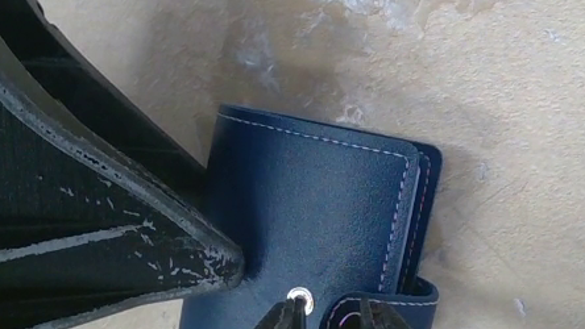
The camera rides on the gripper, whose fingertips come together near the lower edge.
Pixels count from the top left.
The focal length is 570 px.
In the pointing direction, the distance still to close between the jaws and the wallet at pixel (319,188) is 4 centimetres.
